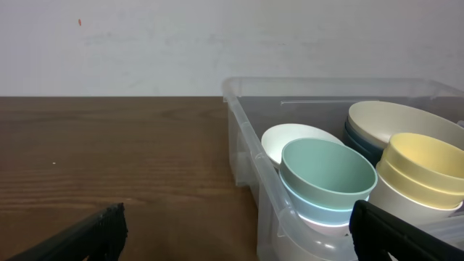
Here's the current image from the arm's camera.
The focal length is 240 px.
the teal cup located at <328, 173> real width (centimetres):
7.1
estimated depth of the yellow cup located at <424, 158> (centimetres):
25.3
